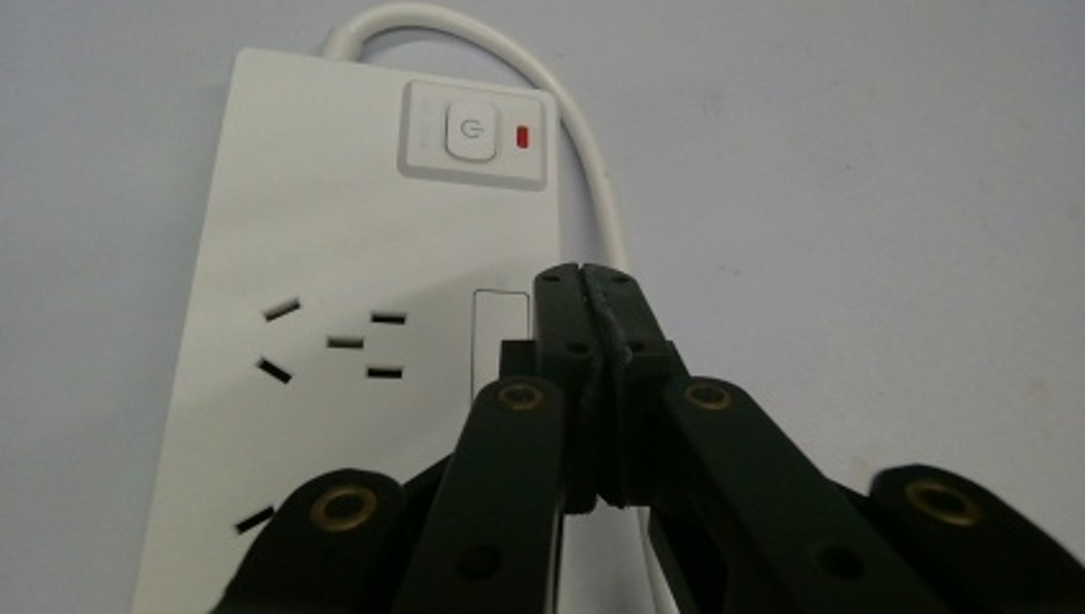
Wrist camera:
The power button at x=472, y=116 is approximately 1.3 centimetres in width.
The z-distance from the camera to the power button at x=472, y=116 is 14.7 centimetres.
